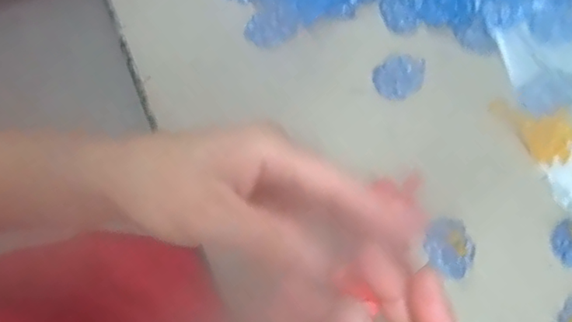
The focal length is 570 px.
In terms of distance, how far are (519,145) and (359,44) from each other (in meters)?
0.134

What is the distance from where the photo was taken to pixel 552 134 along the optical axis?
398mm

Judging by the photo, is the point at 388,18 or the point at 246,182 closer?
the point at 246,182

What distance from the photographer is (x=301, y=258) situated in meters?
0.234

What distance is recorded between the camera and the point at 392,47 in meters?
0.422

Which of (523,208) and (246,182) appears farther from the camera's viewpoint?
(523,208)

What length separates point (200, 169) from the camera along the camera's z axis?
0.242m

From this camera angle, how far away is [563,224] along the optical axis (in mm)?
386

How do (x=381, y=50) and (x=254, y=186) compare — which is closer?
(x=254, y=186)

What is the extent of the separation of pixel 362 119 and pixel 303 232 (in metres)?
0.199

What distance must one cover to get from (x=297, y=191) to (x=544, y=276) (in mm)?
221

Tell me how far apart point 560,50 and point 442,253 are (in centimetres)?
16.8

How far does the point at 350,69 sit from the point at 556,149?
15.3 centimetres

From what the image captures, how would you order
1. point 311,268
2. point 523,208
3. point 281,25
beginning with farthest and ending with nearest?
point 281,25
point 523,208
point 311,268

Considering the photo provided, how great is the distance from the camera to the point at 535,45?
16.16 inches

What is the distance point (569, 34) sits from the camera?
15.94 inches

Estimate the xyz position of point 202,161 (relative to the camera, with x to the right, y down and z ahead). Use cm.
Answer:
(-3.6, 0.0, 24.4)

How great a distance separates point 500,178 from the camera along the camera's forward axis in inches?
15.60

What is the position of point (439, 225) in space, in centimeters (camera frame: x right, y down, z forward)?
(10.2, 4.3, 38.2)

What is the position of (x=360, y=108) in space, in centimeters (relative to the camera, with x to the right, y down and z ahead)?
(5.5, -3.8, 42.0)

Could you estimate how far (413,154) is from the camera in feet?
1.338

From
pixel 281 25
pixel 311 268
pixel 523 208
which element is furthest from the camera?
pixel 281 25
